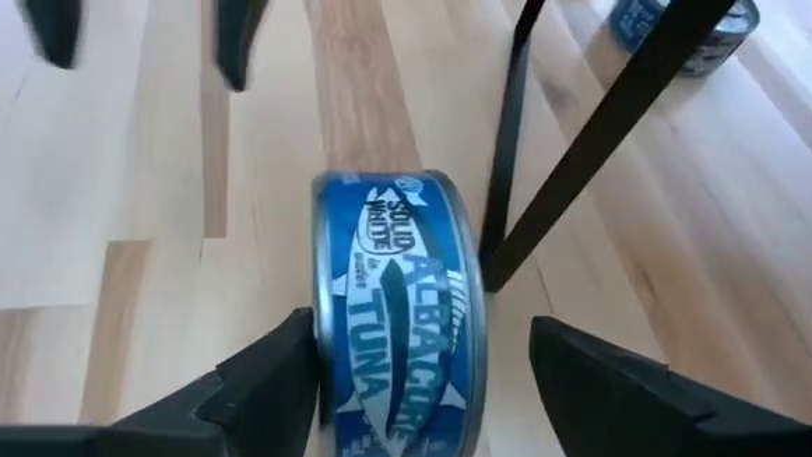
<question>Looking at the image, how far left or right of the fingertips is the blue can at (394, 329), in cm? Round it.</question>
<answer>Left by 1cm</answer>
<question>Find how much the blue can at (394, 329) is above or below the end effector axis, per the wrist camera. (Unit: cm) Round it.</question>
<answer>Up by 1cm</answer>
